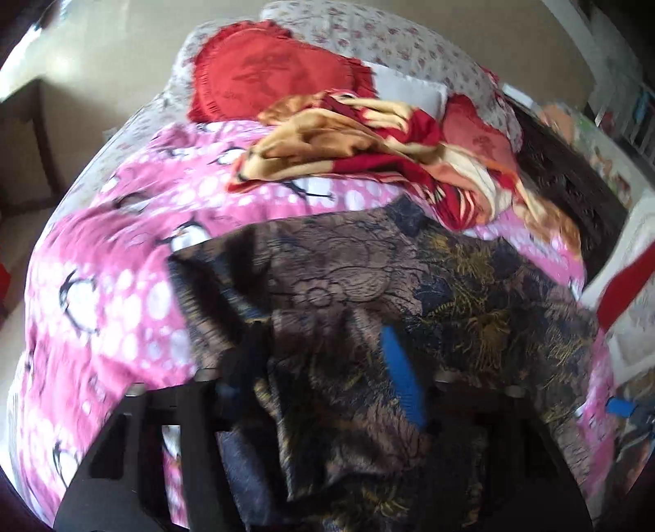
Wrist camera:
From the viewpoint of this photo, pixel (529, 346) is 18.2 cm away.
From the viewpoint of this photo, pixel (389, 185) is 24.2 cm away.
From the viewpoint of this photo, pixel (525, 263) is 22.3 cm away.
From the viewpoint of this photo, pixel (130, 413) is 5.3 cm away.
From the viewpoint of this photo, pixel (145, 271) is 14.6 cm away.
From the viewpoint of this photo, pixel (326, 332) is 14.9 cm away.
